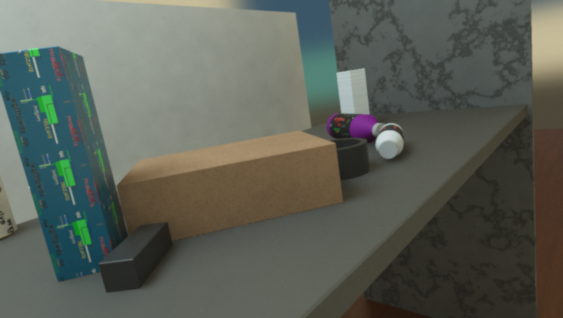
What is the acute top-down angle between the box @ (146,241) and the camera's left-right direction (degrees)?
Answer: 88 degrees
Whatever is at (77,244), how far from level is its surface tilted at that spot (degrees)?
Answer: 90 degrees
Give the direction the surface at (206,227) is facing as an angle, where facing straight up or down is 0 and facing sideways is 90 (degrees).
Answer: 90 degrees
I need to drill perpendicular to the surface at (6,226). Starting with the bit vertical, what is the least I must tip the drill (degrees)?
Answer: 90 degrees
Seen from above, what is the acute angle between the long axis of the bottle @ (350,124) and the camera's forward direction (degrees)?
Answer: 19 degrees
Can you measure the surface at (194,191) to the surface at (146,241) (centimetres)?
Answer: 8 cm
